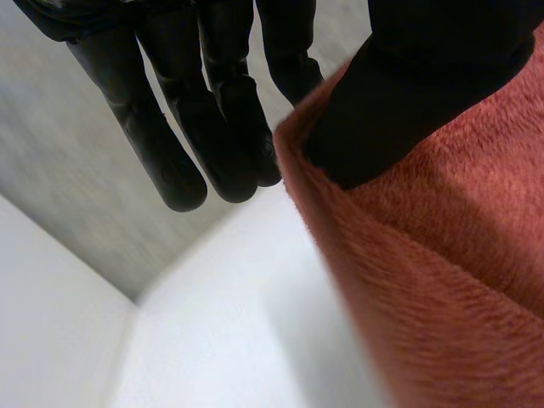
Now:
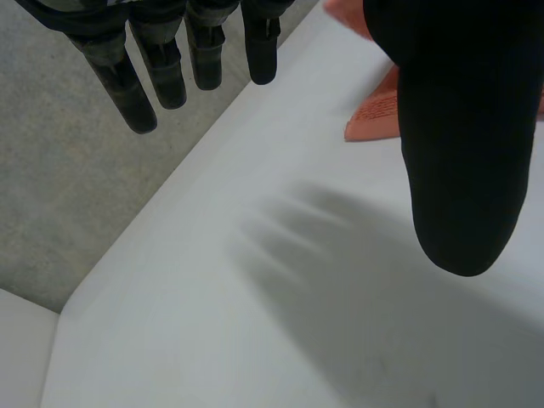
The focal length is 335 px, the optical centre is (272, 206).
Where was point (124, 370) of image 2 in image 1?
[199, 389]
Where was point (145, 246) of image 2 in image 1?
[229, 259]
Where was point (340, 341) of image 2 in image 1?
out of view
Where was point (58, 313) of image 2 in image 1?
[132, 299]
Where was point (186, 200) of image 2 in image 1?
[276, 221]
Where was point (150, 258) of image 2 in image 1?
[234, 274]
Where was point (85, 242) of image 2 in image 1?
[170, 241]
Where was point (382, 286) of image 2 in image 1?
out of view
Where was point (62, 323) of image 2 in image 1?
[137, 314]
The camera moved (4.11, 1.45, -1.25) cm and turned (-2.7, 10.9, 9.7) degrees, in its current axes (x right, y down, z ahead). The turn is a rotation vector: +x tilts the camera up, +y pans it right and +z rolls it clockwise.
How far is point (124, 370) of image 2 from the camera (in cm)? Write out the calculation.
Match in image 1: (199, 389)
Lens distortion: small
Corrected for the turn = (199, 389) rotated by (2.7, -10.9, -9.7) degrees = (164, 393)
Shift in x = 164 - 124 = 40 px
Pixels from centre = 164 - 272 = -108 px
Depth = (focal length * move right - pixels from centre * move ahead) / shift = (335 * 4.11 - (-108) * (-1.25)) / 40 = (1376.85 - 135) / 40 = 1241.85 / 40 = 31.0 cm
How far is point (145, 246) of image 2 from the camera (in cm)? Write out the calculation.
Match in image 1: (229, 259)
Lens distortion: small
Corrected for the turn = (229, 259) rotated by (2.7, -10.9, -9.7) degrees = (171, 257)
Shift in x = 171 - 145 = 26 px
Pixels from centre = 171 - 272 = -101 px
Depth = (focal length * move right - pixels from centre * move ahead) / shift = (335 * 4.11 - (-101) * (-1.25)) / 26 = (1376.85 - 126.25) / 26 = 1250.6 / 26 = 48.1 cm
